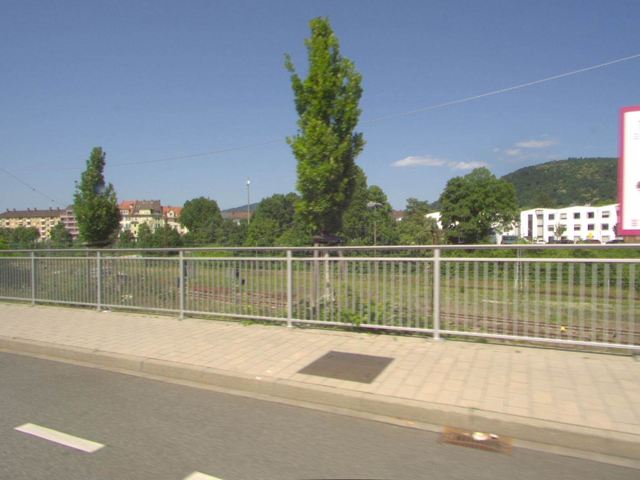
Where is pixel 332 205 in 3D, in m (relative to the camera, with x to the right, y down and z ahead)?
(0.26, -0.64, 7.44)

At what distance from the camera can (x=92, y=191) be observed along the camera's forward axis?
10.9 metres

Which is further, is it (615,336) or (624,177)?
(615,336)

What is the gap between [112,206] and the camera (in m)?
11.1

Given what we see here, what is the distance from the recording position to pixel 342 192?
742 cm

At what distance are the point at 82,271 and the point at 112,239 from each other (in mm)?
1354

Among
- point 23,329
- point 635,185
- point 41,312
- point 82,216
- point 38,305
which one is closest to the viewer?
point 635,185

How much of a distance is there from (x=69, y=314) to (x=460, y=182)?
78.5m

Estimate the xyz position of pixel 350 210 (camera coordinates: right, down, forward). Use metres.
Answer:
(0.61, -0.56, 7.82)

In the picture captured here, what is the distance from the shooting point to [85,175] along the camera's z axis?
1101 cm

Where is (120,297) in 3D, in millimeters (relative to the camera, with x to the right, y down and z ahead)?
(-4810, 1335, 9827)

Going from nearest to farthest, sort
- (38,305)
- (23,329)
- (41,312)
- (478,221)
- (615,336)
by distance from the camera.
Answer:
1. (23,329)
2. (41,312)
3. (38,305)
4. (615,336)
5. (478,221)

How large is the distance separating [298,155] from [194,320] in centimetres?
357

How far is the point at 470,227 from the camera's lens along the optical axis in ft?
243

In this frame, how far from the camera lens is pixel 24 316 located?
8.26 meters

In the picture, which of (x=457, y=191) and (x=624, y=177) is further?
(x=457, y=191)

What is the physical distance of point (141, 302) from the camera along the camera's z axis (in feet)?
30.3

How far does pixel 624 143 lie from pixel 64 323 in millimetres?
9190

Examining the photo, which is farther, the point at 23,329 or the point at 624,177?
the point at 23,329

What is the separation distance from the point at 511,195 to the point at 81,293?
3101 inches

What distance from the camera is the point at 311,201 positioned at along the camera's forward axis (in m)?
7.61

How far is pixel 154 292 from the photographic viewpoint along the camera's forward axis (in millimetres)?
9653

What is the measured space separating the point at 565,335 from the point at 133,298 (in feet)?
120
